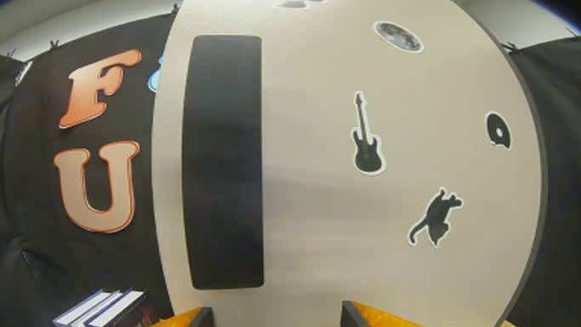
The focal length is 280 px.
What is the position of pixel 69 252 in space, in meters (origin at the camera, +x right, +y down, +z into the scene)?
(-0.616, 0.248, 0.558)

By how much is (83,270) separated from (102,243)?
0.400ft

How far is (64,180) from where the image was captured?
0.58 m

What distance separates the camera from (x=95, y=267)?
569 mm

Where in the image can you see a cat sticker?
[435, 217]

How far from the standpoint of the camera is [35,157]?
1.871ft

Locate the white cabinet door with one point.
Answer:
[333,239]

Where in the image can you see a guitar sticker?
[367,134]

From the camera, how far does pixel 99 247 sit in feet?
1.90

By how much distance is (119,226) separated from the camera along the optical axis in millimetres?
593

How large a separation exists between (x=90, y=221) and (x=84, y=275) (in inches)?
7.25

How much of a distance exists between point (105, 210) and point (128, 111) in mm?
303

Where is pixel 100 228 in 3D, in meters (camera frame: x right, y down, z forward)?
(-0.493, 0.171, 0.586)

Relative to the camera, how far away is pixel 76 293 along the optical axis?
0.54 meters

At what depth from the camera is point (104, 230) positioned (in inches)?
23.11

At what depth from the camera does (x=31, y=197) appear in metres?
0.55

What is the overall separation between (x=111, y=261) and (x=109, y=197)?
0.655ft

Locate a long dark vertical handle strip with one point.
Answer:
[224, 163]
